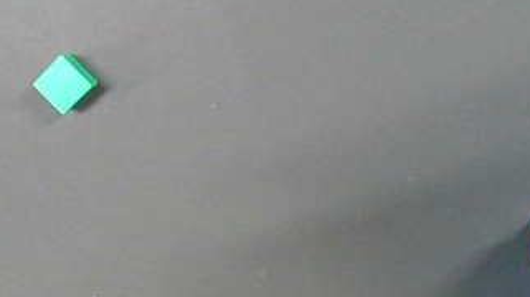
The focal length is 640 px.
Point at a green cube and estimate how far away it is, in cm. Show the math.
Pixel: (65, 81)
Opposite edges: (47, 100), (84, 64)
Size in the image = sqrt((84 - 47)^2 + (100 - 64)^2) = 52 px
True size: about 4.5 cm
Distance = focal length * true size / size in the image = 640 * 4.5 / 52 = 55.4 cm
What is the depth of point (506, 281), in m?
0.589
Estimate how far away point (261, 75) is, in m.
0.559
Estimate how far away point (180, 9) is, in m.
0.551
